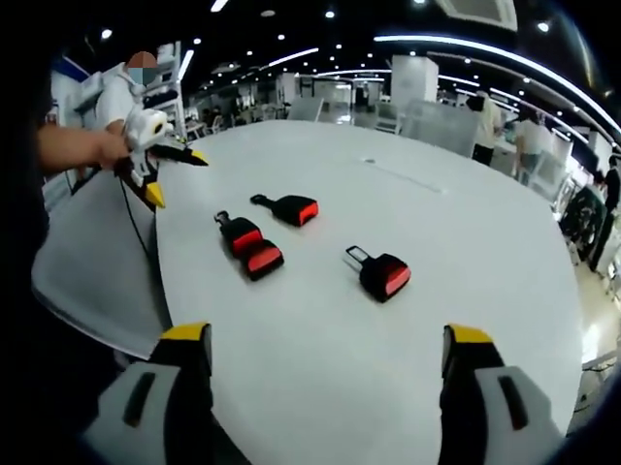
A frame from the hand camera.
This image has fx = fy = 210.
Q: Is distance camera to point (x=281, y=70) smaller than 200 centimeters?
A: No
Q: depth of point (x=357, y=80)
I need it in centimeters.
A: About 469.2 centimeters from the camera.
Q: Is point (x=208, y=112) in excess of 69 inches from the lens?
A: Yes
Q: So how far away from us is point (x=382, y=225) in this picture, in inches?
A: 13.2 inches.
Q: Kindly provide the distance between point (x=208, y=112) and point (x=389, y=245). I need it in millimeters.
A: Around 6115 millimeters, point to point.
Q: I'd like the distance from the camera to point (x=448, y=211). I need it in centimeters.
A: That's 37.2 centimeters.
